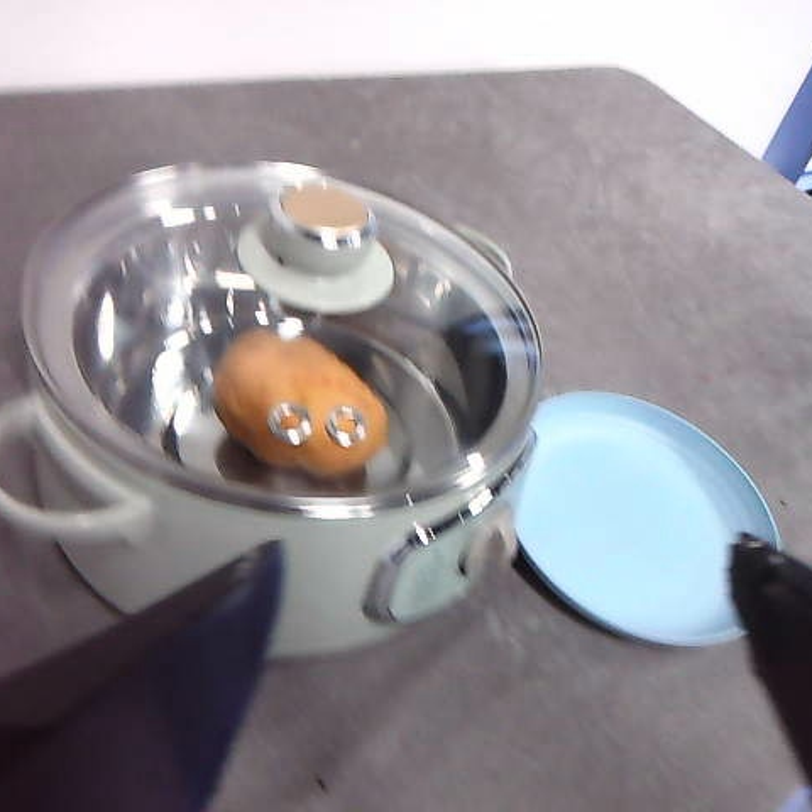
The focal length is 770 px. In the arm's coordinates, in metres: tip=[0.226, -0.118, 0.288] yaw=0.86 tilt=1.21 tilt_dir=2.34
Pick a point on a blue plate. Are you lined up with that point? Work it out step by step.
Blue plate: pixel (635, 506)
Where the gripper would land if lowered vertically: below the image
Offset right in the image: about 0.158 m
Offset up in the image: about 0.270 m
Image right, in the arm's axes = (cos(yaw), sin(yaw)) = (cos(0.86), sin(0.86)) = (0.652, 0.758)
Image up, in the arm's axes = (-sin(yaw), cos(yaw)) = (-0.758, 0.652)
Move = offset right * image right + offset up * image up = 0.158 * (0.652, 0.758) + 0.270 * (-0.758, 0.652) = (-0.102, 0.296) m
Target = tip + move = (0.226, -0.118) + (-0.102, 0.296) = (0.124, 0.178) m
Distance to move = sqrt((-0.102)^2 + 0.296^2) = 0.313 m
Lined up (within 0.02 m)? 0.313 >= 0.02, so no
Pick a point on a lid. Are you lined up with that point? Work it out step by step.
Lid: pixel (186, 257)
Where the gripper would land if lowered vertically: below the image
Offset right in the image: about -0.143 m
Offset up in the image: about 0.282 m
Image right, in the arm's axes = (cos(yaw), sin(yaw)) = (cos(0.86), sin(0.86)) = (0.652, 0.758)
Image up, in the arm's axes = (-sin(yaw), cos(yaw)) = (-0.758, 0.652)
Move = offset right * image right + offset up * image up = -0.143 * (0.652, 0.758) + 0.282 * (-0.758, 0.652) = (-0.307, 0.075) m
Target = tip + move = (0.226, -0.118) + (-0.307, 0.075) = (-0.081, -0.043) m
Distance to move = sqrt((-0.307)^2 + 0.075^2) = 0.316 m
Lined up (within 0.02 m)? 0.316 >= 0.02, so no
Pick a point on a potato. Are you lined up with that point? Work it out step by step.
Potato: pixel (266, 371)
Where the gripper would land if lowered vertically: below the image
Offset right in the image: about -0.086 m
Offset up in the image: about 0.221 m
Image right, in the arm's axes = (cos(yaw), sin(yaw)) = (cos(0.86), sin(0.86)) = (0.652, 0.758)
Image up, in the arm's axes = (-sin(yaw), cos(yaw)) = (-0.758, 0.652)
Move = offset right * image right + offset up * image up = -0.086 * (0.652, 0.758) + 0.221 * (-0.758, 0.652) = (-0.224, 0.079) m
Target = tip + move = (0.226, -0.118) + (-0.224, 0.079) = (0.002, -0.039) m
Distance to move = sqrt((-0.224)^2 + 0.079^2) = 0.238 m
Lined up (within 0.02 m)? 0.238 >= 0.02, so no
